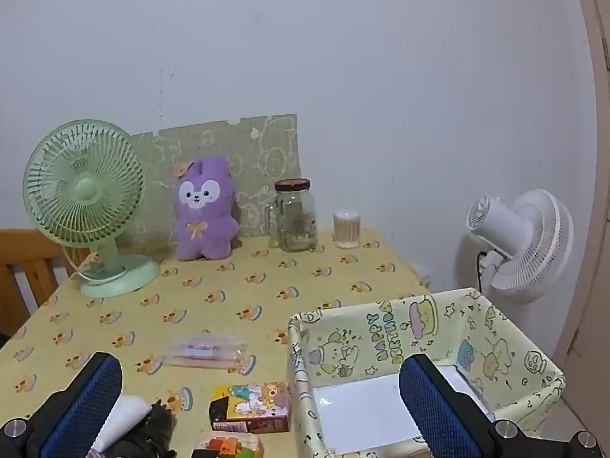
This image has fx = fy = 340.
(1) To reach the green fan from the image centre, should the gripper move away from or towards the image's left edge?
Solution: towards
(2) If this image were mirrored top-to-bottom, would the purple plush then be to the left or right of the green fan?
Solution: right
